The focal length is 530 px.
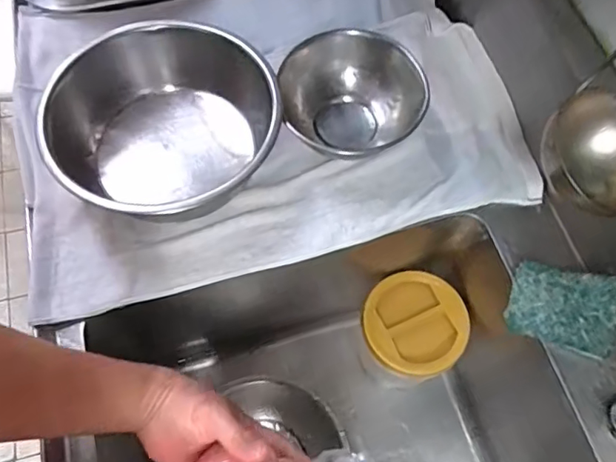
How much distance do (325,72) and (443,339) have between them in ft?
1.249

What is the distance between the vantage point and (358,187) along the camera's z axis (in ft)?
2.022

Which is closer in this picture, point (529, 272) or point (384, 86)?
point (529, 272)

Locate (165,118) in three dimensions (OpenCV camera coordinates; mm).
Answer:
(-176, -138, 656)

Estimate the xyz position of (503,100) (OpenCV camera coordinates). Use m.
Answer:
(0.247, -0.165, 0.672)

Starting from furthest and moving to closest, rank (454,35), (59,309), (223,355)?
1. (223,355)
2. (454,35)
3. (59,309)

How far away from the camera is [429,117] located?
2.170 feet

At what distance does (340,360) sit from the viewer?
87.1 cm

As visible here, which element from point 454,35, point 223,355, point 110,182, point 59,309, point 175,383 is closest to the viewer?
point 175,383

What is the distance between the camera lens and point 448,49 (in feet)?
2.321

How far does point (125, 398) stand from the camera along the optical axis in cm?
44.1

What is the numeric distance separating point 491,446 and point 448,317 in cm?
23.8

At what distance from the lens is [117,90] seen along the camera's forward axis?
26.27 inches

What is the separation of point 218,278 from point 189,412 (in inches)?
6.53

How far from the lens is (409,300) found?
0.729 m

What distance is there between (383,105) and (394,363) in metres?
0.333

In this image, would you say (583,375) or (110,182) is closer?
(583,375)

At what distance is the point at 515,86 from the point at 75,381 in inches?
22.79

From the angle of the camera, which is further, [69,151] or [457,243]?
[457,243]

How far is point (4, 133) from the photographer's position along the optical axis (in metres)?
1.638

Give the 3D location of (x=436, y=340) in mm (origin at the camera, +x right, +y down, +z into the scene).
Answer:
(173, 147, 715)

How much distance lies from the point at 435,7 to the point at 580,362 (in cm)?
48.7

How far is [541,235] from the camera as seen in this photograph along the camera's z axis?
0.640 metres
